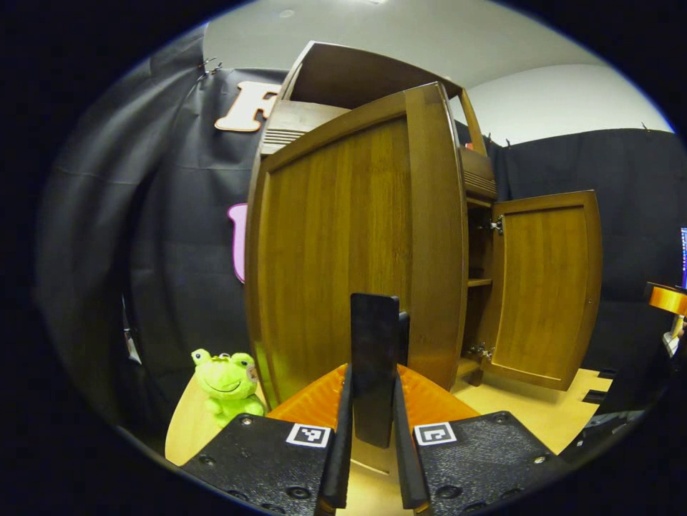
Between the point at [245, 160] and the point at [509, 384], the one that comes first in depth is the point at [509, 384].
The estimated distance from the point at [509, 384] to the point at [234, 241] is 87.6 centimeters.
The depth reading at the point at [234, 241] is 58.3 centimeters.
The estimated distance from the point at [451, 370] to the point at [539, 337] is 41.7 centimeters.
